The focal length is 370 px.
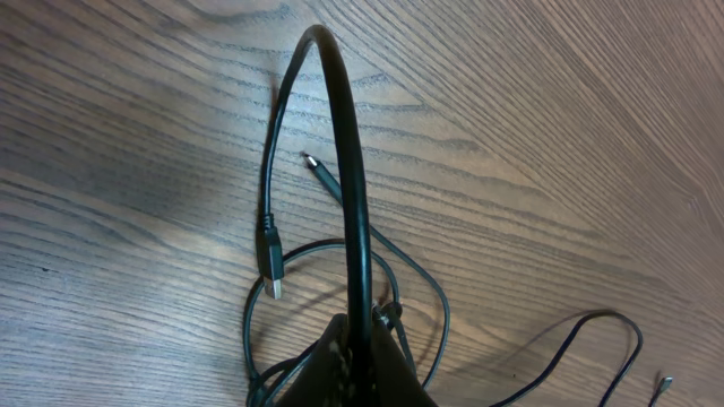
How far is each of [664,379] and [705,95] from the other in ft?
1.365

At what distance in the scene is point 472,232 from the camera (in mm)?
273

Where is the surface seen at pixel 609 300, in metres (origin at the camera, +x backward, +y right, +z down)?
(-0.386, 0.261, 0.102)

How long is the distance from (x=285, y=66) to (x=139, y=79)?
0.065m

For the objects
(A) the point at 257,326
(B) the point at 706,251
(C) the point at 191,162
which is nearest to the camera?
(C) the point at 191,162

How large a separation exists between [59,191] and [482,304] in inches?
11.36

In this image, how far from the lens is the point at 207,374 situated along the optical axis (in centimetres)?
22.2

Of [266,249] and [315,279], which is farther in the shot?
[315,279]

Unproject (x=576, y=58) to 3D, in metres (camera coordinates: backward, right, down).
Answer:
(-0.257, 0.151, -0.103)

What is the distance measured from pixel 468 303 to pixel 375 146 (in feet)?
0.525

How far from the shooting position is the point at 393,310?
253 millimetres

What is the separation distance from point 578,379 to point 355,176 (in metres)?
0.467

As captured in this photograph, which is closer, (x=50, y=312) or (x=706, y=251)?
(x=50, y=312)

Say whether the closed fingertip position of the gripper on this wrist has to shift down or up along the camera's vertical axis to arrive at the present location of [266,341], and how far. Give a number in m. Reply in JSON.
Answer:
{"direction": "down", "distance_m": 0.053}

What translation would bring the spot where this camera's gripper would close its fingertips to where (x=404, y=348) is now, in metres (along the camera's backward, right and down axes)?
(-0.177, 0.031, 0.074)

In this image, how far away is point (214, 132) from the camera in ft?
0.590

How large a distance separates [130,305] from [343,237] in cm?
12.0

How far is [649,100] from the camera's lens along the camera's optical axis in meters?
0.305

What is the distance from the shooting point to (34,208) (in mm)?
160

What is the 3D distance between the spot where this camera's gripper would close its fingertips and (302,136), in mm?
128

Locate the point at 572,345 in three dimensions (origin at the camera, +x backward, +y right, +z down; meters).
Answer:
(-0.387, 0.223, 0.150)

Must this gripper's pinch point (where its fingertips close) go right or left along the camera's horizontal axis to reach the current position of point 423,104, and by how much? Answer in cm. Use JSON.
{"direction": "right", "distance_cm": 3.7}

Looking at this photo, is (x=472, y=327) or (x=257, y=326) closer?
(x=257, y=326)

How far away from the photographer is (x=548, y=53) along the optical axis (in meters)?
0.246

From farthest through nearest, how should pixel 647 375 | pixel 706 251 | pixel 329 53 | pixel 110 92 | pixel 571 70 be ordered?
pixel 647 375
pixel 706 251
pixel 571 70
pixel 110 92
pixel 329 53

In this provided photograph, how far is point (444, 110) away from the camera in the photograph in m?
0.228

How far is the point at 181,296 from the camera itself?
0.655 feet
